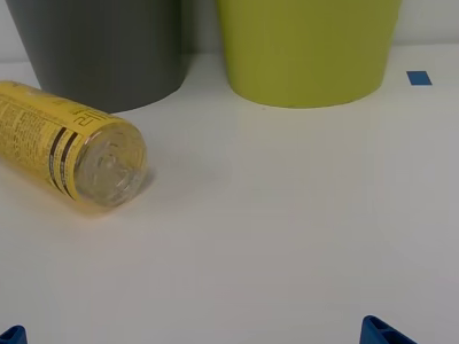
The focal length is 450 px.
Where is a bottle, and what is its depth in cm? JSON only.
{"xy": [75, 150], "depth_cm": 27.7}
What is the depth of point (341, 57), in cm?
38.5
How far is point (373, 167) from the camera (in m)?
0.327
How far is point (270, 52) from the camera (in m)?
0.393
